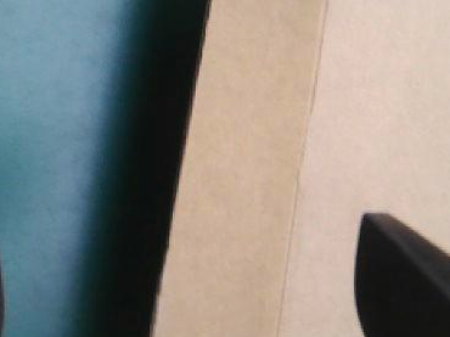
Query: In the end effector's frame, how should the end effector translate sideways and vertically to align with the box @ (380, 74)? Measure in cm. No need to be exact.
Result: Right 11 cm, then down 3 cm.
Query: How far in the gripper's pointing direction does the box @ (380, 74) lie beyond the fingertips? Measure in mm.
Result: ~213 mm.
